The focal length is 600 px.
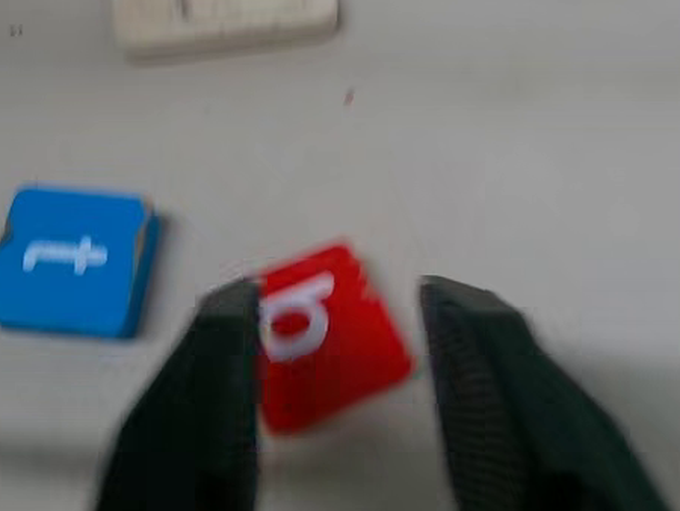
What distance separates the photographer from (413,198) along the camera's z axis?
0.137m

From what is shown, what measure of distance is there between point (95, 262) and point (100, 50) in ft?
0.224

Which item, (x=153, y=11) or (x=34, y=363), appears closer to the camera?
(x=34, y=363)

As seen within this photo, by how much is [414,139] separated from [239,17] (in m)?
0.059

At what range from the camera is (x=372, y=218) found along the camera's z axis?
13.5cm

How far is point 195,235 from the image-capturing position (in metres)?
0.131

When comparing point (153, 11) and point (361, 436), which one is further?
point (153, 11)

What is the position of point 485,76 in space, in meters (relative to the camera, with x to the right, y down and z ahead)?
(0.037, -0.046, 0.154)

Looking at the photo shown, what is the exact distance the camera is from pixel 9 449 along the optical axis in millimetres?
108

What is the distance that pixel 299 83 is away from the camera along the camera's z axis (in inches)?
5.93

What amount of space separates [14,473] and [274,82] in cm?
10.5

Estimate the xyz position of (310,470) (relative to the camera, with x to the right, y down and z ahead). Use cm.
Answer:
(-0.5, 3.7, 10.5)

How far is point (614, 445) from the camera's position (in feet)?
0.217

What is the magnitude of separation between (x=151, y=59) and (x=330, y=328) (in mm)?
88

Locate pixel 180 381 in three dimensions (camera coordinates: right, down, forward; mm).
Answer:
(-19, 15, 70)

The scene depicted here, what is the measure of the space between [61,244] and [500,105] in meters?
0.108

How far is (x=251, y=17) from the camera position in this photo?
15.7 cm

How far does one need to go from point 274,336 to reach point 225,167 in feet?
0.150

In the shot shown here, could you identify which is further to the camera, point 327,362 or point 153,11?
point 153,11

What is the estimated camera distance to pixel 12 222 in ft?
0.385

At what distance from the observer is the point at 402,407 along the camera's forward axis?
0.114m
